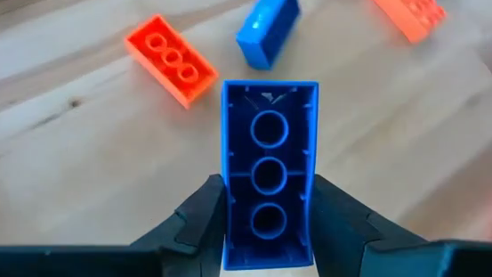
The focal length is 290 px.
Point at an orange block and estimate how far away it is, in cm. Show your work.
Pixel: (159, 48)
Opposite edges: (138, 27), (203, 91)
Size in the image = √((203 - 138)² + (91 - 27)²) = 91 px
Physical size ≈ 6.5 cm
Distance = focal length · physical size / size in the image = 290 · 6.5 / 91 = 20.7 cm
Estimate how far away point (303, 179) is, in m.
0.101
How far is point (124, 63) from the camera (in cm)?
22.1
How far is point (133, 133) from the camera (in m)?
0.212
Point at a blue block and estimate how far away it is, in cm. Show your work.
Pixel: (270, 108)
Opposite edges: (270, 81), (270, 267)
Size in the image = 267 - 81 = 186 px
Physical size ≈ 6.4 cm
Distance = focal length · physical size / size in the image = 290 · 6.4 / 186 = 10.0 cm
